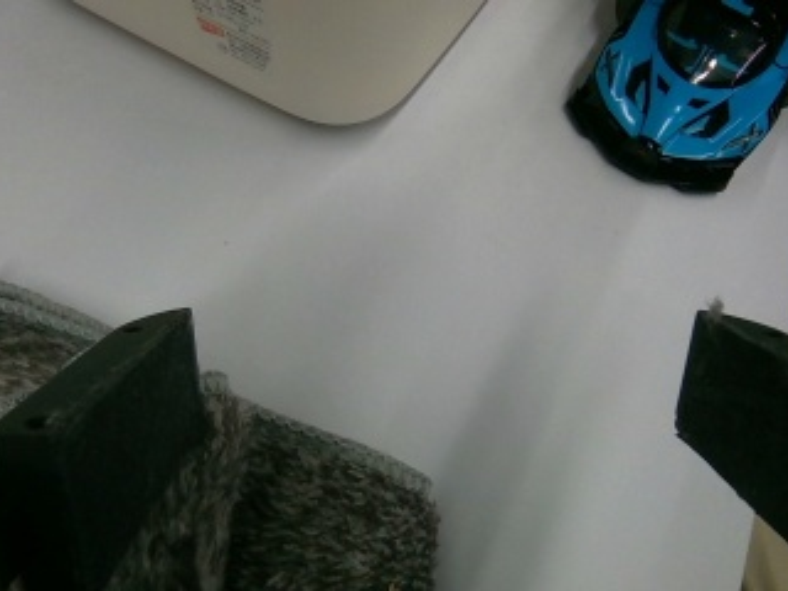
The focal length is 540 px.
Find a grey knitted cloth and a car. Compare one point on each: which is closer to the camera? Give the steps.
Grey knitted cloth: pixel (291, 510), depth ≈ 12.1 cm
Car: pixel (675, 104), depth ≈ 19.2 cm
Compare the depths: 12.1 < 19.2
Answer: grey knitted cloth
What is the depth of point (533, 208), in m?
0.19
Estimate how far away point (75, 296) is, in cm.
16.6
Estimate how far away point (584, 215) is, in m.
0.19
